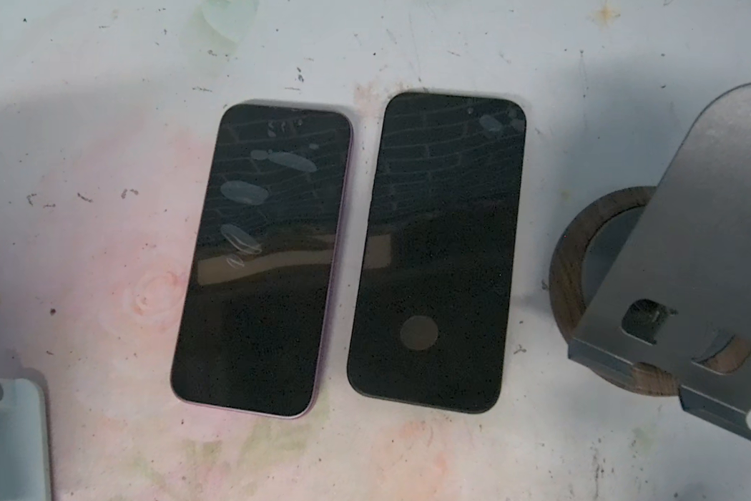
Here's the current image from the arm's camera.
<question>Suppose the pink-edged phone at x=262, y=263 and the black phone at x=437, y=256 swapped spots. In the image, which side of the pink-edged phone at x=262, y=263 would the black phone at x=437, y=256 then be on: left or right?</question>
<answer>Left.</answer>
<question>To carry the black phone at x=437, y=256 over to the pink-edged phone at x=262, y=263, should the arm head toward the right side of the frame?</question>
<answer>No.</answer>
